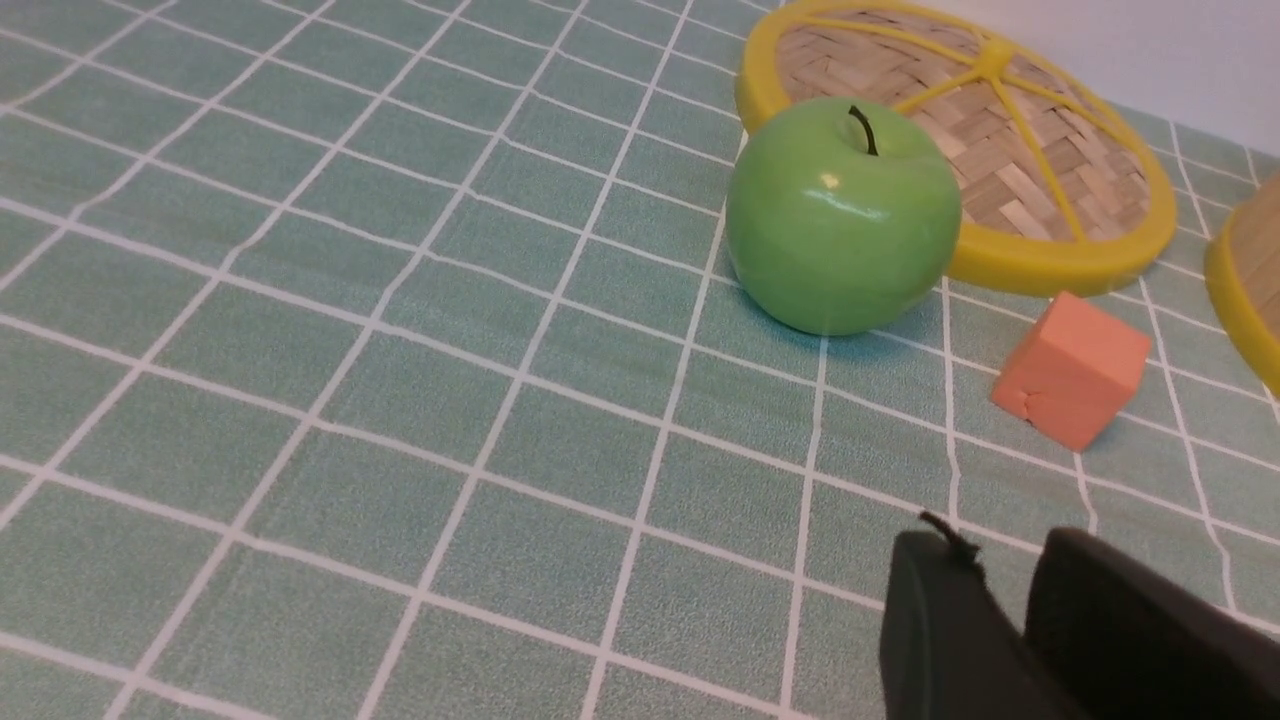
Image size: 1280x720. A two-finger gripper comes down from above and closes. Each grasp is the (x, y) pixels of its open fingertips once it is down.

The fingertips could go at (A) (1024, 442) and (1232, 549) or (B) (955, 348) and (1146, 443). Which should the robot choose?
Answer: B

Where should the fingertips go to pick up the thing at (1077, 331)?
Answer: [[978, 343], [1127, 430]]

